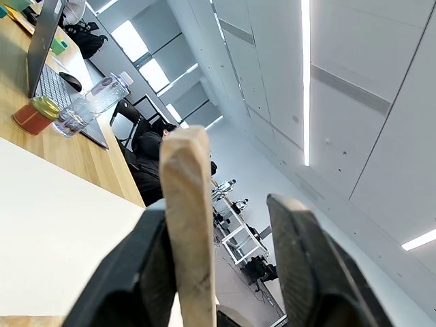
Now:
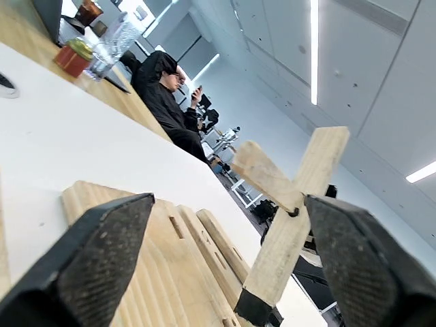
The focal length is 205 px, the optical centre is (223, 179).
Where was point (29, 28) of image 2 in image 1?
[3, 83]
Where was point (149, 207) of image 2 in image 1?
on the gripper
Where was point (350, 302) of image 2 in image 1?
on the gripper
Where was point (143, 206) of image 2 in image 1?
on the gripper
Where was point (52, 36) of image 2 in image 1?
[30, 91]
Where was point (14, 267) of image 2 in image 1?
out of view
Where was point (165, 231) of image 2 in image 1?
out of view
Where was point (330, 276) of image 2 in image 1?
on the gripper
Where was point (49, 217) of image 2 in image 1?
out of view
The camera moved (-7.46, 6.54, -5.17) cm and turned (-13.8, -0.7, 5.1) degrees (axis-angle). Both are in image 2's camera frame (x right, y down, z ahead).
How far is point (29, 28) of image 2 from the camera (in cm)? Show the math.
Match in image 1: (3, 83)
Lens distortion: too large to triangulate
Depth by eye ≈ 45.1 cm
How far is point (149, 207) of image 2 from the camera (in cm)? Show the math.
Match in image 1: it moves with the camera, so can't triangulate
Depth by eye ≈ 9.5 cm
